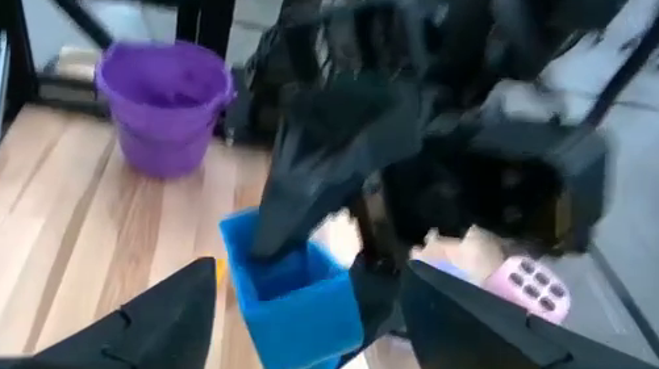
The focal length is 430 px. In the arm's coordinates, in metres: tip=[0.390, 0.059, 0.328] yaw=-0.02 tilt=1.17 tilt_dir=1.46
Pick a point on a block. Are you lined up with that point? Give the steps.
Block: at (290, 298)
Going straight down, the gripper lands at: (291, 318)
Gap right in the image: about -0.001 m
Gap up in the image: about 0.004 m
Image right, in the arm's axes = (cos(yaw), sin(yaw)) = (cos(-0.02), sin(-0.02)) = (1.000, -0.020)
Image up, in the arm's axes = (-sin(yaw), cos(yaw)) = (0.020, 1.000)
Move = gap right * image right + gap up * image up = -0.001 * (1.000, -0.020) + 0.004 * (0.020, 1.000) = (-0.001, 0.004) m
Goal = tip + move = (0.390, 0.059) + (-0.001, 0.004) = (0.389, 0.063) m
Distance to move = sqrt((-0.001)^2 + 0.004^2) = 0.004 m
Lined up (within 0.02 m)? 0.004 < 0.02, so yes
